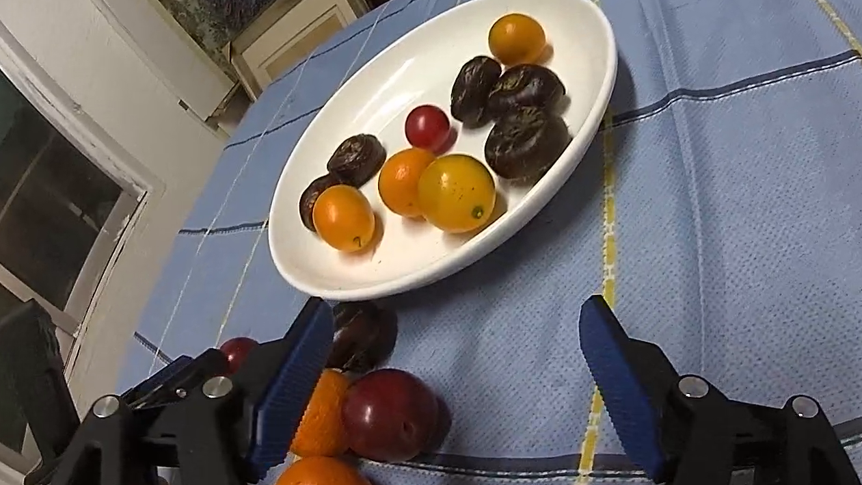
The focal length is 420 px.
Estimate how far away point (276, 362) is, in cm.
8.3
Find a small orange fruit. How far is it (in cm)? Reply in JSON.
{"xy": [320, 433], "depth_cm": 15.3}
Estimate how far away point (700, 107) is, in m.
0.18
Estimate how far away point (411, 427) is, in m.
0.14
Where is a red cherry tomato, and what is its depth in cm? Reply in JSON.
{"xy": [426, 124], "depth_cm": 25.1}
